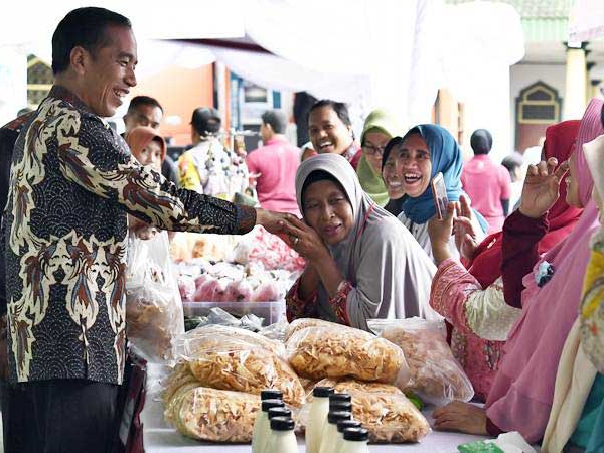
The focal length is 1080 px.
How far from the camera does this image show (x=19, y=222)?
9.05ft

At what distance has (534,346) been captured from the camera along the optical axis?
8.10ft

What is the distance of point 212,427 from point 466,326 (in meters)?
0.74

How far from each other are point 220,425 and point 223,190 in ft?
18.7

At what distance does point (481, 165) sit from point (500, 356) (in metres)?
7.46

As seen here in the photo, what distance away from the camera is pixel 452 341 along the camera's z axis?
3150 millimetres

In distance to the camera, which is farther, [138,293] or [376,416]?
[138,293]

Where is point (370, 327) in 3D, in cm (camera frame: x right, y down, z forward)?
(20, 30, 321)

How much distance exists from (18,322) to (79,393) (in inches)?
9.5

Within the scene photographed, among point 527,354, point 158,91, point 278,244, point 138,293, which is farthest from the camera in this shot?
point 158,91

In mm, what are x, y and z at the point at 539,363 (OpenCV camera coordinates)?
(521, 302, 2375)

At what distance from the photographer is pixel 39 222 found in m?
2.71

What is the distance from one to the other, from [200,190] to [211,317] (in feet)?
14.0

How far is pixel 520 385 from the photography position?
2.44 m

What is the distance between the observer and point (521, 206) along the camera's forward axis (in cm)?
266

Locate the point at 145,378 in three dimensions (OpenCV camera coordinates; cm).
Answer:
(-41, 40, 282)

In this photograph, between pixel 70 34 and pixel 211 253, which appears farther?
pixel 211 253

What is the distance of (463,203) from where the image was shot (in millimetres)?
3523

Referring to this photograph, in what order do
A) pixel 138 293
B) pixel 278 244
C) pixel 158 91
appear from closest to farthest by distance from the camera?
pixel 138 293 < pixel 278 244 < pixel 158 91

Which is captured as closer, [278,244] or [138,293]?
[138,293]

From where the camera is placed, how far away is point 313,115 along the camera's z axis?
21.7ft

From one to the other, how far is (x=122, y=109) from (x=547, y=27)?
33.8 feet

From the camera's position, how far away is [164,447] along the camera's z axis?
8.35 ft
